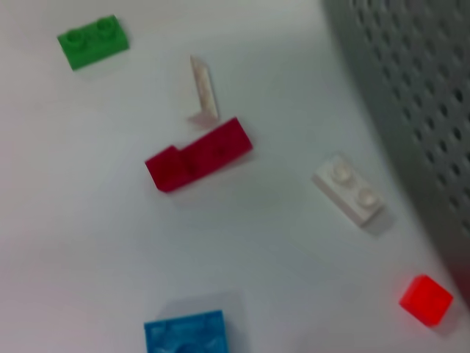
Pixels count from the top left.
Since the red block at (427, 301) won't move, the green block at (87, 44) must go to the right in the image to meet it.
In this shot, the vertical image direction of the green block at (87, 44) with respect to the red block at (427, 301) is up.
